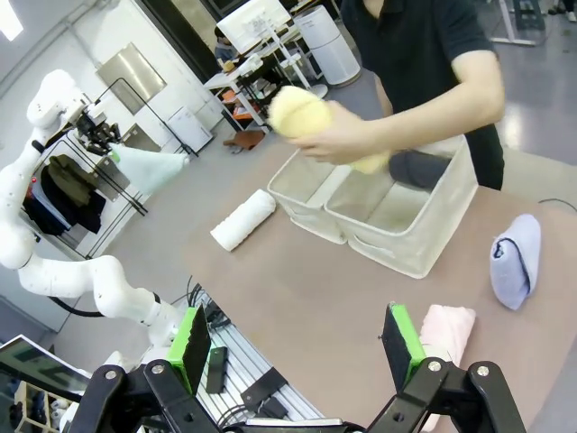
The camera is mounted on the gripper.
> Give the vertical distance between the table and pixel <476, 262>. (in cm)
0.0
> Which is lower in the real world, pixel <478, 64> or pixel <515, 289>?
pixel <515, 289>
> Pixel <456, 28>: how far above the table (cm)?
34.1
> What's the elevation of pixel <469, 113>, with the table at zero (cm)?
23.9
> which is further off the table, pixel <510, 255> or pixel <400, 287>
pixel <510, 255>
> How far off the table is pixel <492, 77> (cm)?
26.4
